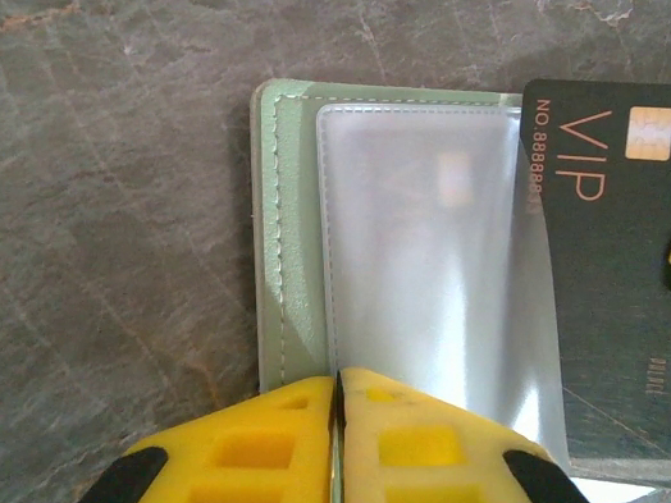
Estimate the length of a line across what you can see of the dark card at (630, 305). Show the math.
Actual size ≈ 8.5 cm
Edges: (630, 85), (630, 480)
Apparent size = 480 - 85 = 395 px
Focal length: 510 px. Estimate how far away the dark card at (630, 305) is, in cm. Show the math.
Depth = focal length * actual size / apparent size = 510 * 8.5 / 395 = 11.0 cm
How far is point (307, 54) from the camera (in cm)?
9.9
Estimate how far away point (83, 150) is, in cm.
8.3
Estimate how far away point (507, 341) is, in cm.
10.8
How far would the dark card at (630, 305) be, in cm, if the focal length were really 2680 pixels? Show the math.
Depth = focal length * actual size / apparent size = 2680 * 8.5 / 395 = 57.7 cm
